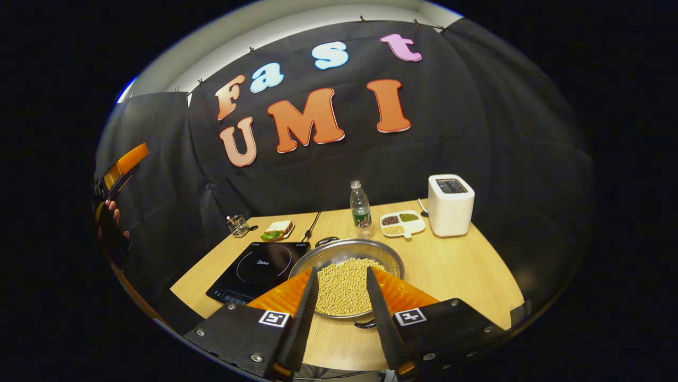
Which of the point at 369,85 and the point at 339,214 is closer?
the point at 369,85

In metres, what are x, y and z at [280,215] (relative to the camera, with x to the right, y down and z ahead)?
(-0.313, 0.120, 0.842)

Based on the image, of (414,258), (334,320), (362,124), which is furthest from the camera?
(362,124)

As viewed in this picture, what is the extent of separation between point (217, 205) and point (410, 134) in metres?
1.111

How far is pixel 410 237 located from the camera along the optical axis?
0.464m

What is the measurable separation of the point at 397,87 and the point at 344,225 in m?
0.632

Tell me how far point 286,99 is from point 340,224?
2.025 ft

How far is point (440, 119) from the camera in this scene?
1.684ft

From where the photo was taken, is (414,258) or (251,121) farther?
(251,121)

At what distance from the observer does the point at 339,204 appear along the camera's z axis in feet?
2.445

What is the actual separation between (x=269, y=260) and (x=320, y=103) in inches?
24.84

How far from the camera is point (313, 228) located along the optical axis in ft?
2.134

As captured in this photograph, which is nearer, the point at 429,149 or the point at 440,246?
the point at 440,246

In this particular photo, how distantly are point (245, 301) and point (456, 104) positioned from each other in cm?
98.5

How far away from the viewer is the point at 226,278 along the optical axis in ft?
1.098

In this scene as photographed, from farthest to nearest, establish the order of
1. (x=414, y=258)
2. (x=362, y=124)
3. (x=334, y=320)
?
(x=362, y=124) > (x=414, y=258) > (x=334, y=320)

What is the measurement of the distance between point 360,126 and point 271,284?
63.0 centimetres

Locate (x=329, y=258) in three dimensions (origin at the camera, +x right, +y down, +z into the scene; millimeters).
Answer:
(-28, 182, 399)

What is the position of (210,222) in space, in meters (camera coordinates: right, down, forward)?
(-0.818, 0.192, 0.819)

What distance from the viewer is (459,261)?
12.08 inches

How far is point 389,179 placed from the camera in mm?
659

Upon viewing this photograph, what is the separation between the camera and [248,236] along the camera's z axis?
660mm

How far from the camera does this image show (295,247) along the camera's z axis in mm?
459
